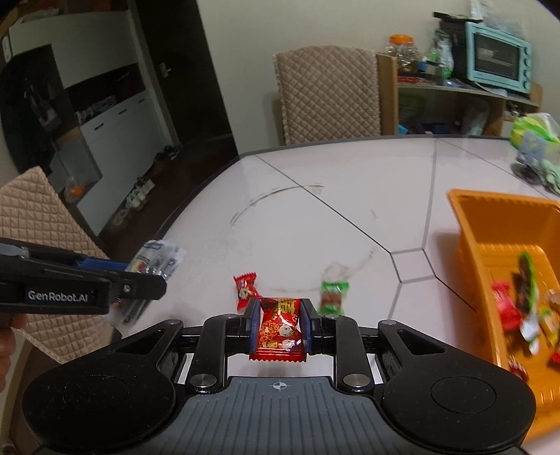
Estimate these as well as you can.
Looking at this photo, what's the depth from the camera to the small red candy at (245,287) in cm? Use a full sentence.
The depth of the small red candy at (245,287) is 27.5 centimetres.
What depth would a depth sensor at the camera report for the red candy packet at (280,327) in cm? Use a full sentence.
The camera is separated from the red candy packet at (280,327) by 11.9 centimetres.
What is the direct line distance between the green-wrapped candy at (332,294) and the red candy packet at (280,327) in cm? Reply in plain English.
Straight-line distance, the green-wrapped candy at (332,294) to the red candy packet at (280,327): 14.6 centimetres.
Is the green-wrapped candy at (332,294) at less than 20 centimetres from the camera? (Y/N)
N.
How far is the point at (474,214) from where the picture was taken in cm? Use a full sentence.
Relative to the camera, the point at (474,214) sits at a depth of 25.3 centimetres.
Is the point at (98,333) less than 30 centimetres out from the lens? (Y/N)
N.
